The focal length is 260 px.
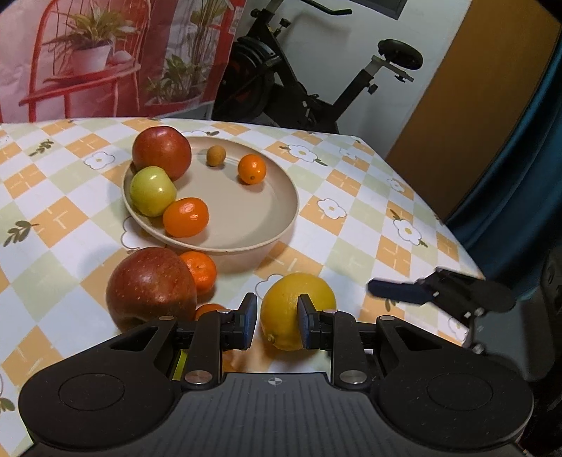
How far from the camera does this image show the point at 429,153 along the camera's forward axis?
740 mm

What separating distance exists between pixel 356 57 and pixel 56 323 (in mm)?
1537

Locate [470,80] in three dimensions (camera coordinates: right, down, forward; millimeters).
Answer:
(602, -486, 528)

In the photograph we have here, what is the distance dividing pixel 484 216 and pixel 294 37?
133.6 centimetres

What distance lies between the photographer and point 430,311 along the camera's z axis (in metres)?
0.282

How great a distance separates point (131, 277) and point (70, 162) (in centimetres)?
25.8

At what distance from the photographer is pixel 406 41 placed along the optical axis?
3.089 feet

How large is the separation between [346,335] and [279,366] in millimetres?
129

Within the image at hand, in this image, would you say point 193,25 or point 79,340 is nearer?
point 79,340

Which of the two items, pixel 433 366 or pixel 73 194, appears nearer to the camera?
pixel 433 366

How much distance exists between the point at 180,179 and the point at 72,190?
13.6cm

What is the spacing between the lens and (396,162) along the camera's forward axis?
82.2cm

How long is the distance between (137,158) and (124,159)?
85mm

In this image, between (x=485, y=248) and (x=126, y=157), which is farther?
(x=485, y=248)

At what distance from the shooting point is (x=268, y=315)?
171 millimetres

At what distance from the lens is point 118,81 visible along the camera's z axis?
66.2 cm

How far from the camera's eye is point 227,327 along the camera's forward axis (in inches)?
4.18

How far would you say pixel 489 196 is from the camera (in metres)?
0.663

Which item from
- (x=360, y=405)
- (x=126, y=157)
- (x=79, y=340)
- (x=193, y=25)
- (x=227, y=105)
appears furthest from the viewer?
(x=227, y=105)

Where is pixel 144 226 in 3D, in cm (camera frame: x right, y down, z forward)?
(-11.3, -1.0, 20.8)

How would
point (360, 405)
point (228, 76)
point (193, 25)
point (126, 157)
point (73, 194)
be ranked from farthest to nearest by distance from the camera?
1. point (228, 76)
2. point (193, 25)
3. point (126, 157)
4. point (73, 194)
5. point (360, 405)

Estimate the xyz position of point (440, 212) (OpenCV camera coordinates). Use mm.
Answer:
(603, -95, 824)

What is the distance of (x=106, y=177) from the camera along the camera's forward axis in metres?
0.265
